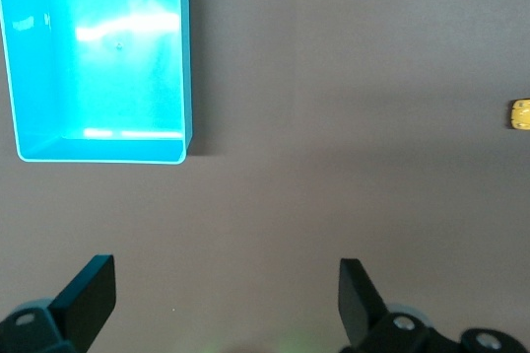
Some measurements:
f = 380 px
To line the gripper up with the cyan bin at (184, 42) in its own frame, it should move 8.4 centimeters to the left and 15.9 centimeters up.
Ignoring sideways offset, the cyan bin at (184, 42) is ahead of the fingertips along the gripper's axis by 38.8 centimeters.
